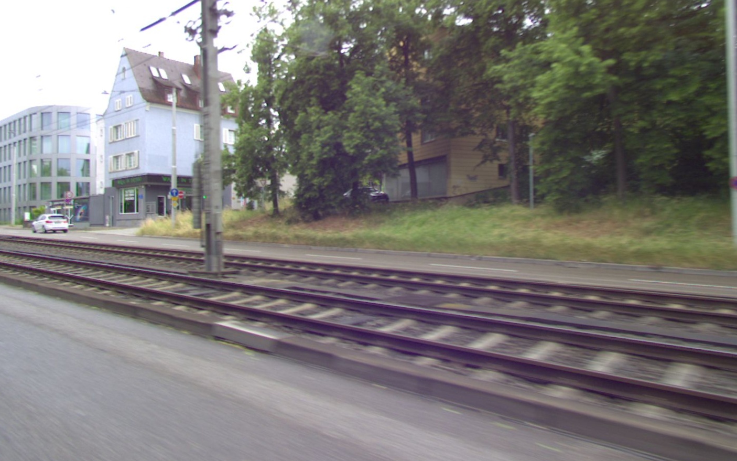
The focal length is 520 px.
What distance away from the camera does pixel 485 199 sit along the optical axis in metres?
33.9

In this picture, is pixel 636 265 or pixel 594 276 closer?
pixel 594 276

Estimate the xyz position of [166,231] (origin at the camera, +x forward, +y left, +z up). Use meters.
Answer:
(37.03, 14.43, -0.01)

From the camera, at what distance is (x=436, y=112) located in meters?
32.6

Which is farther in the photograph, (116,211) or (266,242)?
(116,211)

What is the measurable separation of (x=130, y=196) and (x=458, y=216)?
125ft

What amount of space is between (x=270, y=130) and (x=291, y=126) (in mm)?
2948

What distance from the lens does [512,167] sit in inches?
1189

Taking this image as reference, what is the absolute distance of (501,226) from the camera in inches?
871

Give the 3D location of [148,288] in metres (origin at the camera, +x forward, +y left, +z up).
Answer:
(10.84, 4.59, -1.17)

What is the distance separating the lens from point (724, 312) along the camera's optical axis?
820 cm

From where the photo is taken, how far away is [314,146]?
26840 mm

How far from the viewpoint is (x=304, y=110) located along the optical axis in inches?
1163

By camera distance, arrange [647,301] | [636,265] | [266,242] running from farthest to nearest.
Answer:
[266,242], [636,265], [647,301]

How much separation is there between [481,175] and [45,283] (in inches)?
1146

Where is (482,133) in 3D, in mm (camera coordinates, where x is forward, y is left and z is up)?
(31923, -6952, 5755)

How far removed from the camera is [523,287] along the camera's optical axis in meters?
10.5

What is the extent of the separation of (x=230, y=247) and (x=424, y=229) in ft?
35.4

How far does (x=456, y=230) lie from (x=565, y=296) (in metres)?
12.1

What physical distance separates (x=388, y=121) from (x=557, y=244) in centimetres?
1086

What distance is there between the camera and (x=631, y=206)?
2032 centimetres

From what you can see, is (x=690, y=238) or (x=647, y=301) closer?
(x=647, y=301)

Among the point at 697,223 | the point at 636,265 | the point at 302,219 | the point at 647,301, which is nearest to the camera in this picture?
the point at 647,301
